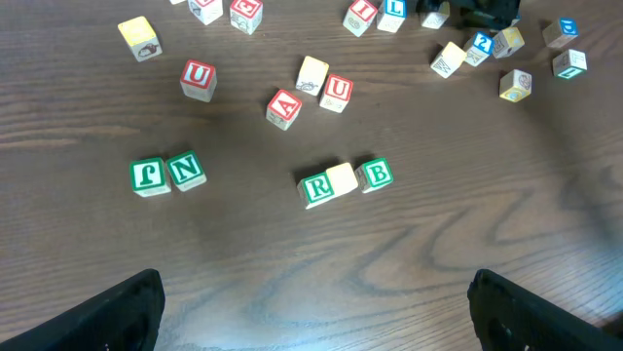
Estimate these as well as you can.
Operator: Exercise: find the lateral displacement from the fingertips to the green cube located at (187, 172).
(A) right: 12.6 cm
(B) left: 12.6 cm
Robot: B
Operator: Tell me which way, left or right, the TCP should go for the yellow block located at (137, 30).
(A) left
(B) right
Robot: A
Operator: Depth reading at the green cube located at (187, 172)?
(A) 16.8 cm
(B) 9.0 cm
(C) 31.5 cm
Robot: C
Operator: Please say distance from gripper finger tip until the red-faced cube located at (198, 81).
(A) 65.3 cm
(B) 6.8 cm
(C) 30.7 cm
(D) 14.4 cm
Robot: C
Operator: Tell me the along-axis distance from the gripper's tips to the yellow block located at (137, 30).
(A) 108.4 cm
(B) 30.5 cm
(C) 204.5 cm
(D) 57.5 cm
Robot: B
